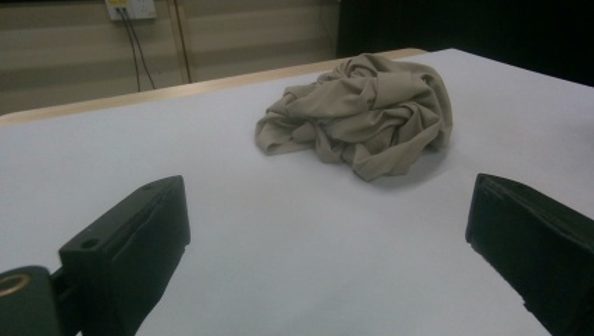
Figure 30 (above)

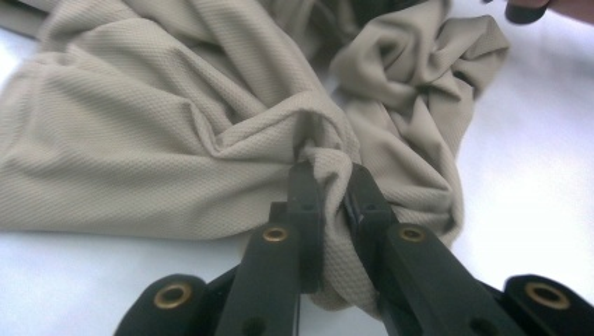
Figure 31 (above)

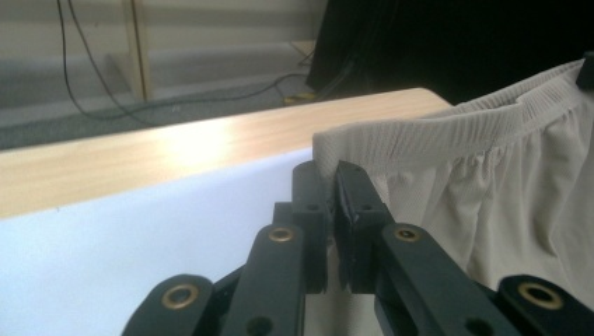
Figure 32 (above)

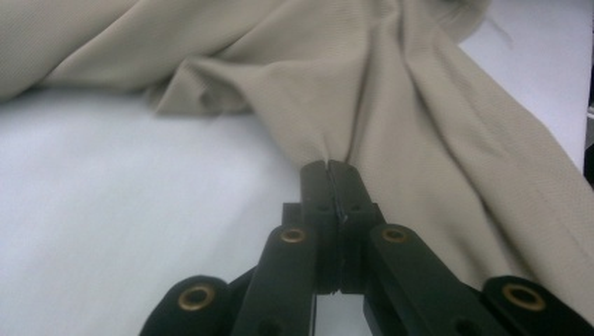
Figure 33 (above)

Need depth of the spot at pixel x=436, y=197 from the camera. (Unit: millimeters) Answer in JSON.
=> {"estimate_mm": 107}
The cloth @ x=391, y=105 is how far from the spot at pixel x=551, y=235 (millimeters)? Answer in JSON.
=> {"estimate_mm": 73}
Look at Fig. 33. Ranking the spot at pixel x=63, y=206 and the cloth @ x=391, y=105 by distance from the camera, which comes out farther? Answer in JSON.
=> {"estimate": "cloth @ x=391, y=105"}
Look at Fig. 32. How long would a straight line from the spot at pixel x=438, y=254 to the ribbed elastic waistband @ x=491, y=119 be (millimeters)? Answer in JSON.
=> {"estimate_mm": 138}
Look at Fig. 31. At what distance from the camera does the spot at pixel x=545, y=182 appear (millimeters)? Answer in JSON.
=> {"estimate_mm": 179}
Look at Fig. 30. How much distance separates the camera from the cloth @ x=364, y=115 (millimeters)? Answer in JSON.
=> {"estimate_mm": 276}
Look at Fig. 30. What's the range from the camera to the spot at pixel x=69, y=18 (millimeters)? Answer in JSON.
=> {"estimate_mm": 1144}
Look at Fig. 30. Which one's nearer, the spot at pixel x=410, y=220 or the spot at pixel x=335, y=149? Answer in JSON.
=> {"estimate": "spot at pixel x=410, y=220"}
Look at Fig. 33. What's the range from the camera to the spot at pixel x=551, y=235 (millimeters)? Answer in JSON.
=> {"estimate_mm": 101}
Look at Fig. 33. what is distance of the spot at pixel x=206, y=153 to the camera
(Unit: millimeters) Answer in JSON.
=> {"estimate_mm": 103}
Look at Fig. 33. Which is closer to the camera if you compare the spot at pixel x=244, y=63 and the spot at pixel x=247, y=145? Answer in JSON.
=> {"estimate": "spot at pixel x=247, y=145"}
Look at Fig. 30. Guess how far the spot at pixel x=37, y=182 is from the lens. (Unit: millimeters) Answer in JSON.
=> {"estimate_mm": 264}
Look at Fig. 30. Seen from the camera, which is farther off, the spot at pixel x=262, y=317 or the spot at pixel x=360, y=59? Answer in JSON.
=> {"estimate": "spot at pixel x=360, y=59"}
